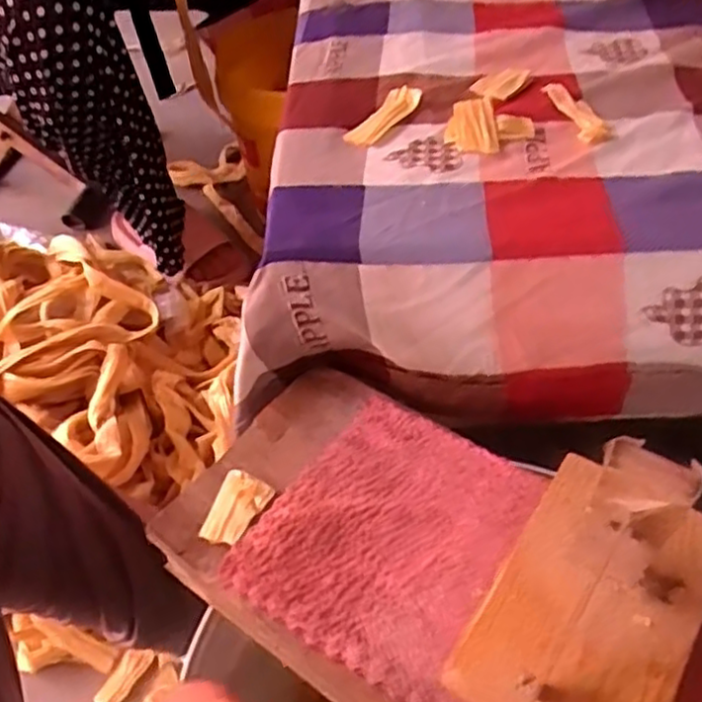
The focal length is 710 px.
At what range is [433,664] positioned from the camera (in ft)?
1.135

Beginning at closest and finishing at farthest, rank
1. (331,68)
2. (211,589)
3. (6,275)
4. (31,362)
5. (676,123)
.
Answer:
(211,589) < (676,123) < (331,68) < (31,362) < (6,275)

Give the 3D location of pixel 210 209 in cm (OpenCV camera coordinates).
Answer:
(-23.7, -23.9, 119.8)

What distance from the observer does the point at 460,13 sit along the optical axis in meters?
0.661

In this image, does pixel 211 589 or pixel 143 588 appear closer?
pixel 211 589

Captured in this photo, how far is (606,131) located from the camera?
49.6cm

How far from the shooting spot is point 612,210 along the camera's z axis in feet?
1.439

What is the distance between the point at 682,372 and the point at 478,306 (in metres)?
0.138

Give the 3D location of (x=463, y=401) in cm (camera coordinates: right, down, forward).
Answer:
(7.6, 3.5, 48.4)

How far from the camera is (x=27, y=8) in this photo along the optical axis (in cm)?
72.2

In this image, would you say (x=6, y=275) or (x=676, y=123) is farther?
(x=6, y=275)

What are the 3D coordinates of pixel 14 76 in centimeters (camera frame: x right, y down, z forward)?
(-37.1, -30.2, 78.5)

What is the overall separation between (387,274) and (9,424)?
25.4 cm

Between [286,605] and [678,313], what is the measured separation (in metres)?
0.283

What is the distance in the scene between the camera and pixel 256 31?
1.031 meters

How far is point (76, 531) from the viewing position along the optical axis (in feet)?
1.583

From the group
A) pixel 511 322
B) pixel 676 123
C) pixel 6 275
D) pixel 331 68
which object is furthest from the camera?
pixel 6 275

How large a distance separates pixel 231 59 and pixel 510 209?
70.3 centimetres

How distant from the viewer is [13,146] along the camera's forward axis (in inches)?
46.82

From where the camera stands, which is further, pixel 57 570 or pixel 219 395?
pixel 219 395

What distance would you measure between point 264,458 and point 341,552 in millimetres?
86

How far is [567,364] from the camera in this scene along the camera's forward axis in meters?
0.448

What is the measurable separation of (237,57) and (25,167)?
0.473 metres
